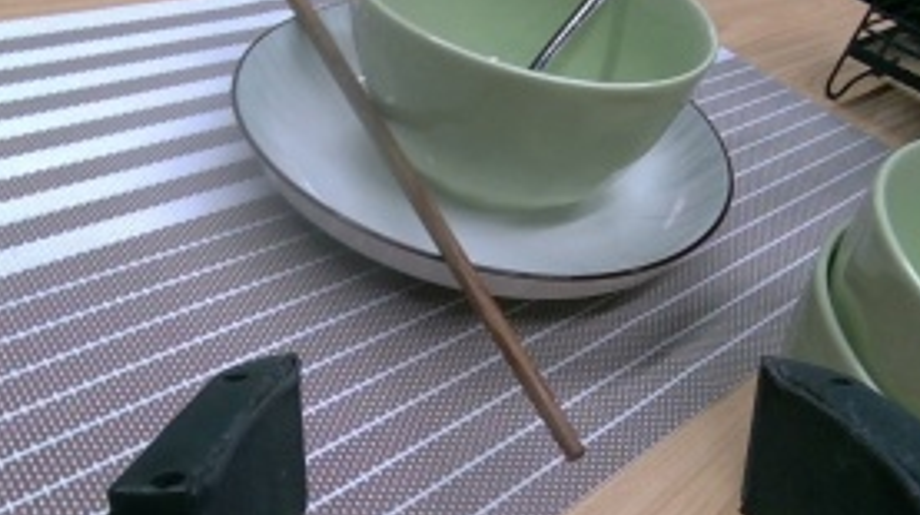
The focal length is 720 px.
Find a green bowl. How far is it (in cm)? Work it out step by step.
Location: (516, 137)
Edges: (367, 86), (692, 86)
Size in the image = 692 - 367 = 325 px
Physical size ≈ 10.0 cm
Depth = focal length · physical size / size in the image = 720 · 10.0 / 325 = 22.2 cm
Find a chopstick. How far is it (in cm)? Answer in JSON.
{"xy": [413, 187], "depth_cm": 21.1}
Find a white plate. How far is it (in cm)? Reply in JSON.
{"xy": [586, 250], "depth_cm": 25.4}
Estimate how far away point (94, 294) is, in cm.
21.1
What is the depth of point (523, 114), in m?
0.203
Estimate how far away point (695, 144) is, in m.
0.280
